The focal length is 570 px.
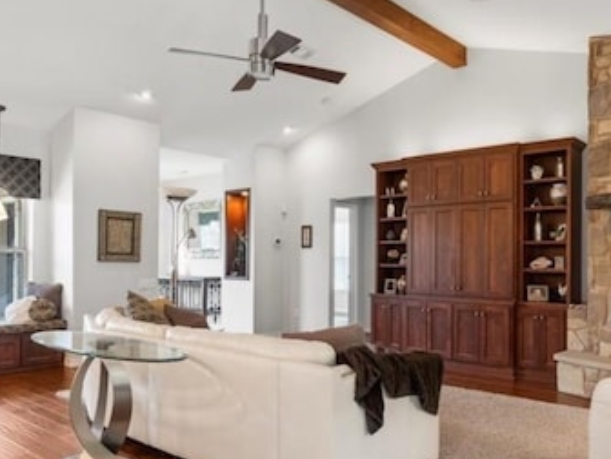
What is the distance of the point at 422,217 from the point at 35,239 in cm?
467

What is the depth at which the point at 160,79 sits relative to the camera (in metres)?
6.36

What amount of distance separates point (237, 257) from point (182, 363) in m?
5.83

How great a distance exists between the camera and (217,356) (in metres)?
3.10

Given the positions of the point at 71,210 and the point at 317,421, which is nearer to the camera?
the point at 317,421

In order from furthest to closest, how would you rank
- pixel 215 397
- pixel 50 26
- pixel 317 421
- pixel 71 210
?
pixel 71 210
pixel 50 26
pixel 215 397
pixel 317 421

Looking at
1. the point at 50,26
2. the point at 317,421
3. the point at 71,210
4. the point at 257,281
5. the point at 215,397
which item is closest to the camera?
the point at 317,421

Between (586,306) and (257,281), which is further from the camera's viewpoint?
(257,281)

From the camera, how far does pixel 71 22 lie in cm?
518

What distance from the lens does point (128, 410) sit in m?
3.24

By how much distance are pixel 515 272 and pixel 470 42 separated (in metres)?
2.65

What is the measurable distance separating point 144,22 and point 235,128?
2.80 meters

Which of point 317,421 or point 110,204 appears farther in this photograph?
point 110,204

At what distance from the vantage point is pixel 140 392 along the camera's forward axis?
3.72 m

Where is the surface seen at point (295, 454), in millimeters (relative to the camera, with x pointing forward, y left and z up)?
(2694, 42, -1087)

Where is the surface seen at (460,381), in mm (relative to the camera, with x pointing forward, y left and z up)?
(5592, -1595, -1554)

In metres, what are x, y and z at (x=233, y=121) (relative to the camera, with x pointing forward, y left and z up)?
(7.79, 0.94, 1.44)

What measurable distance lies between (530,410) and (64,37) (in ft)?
17.1

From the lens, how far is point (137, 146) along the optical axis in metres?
7.28

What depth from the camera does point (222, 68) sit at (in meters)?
6.36

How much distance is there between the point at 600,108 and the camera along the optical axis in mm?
5273

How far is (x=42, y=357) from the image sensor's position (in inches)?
257

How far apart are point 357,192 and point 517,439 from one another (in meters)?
4.75
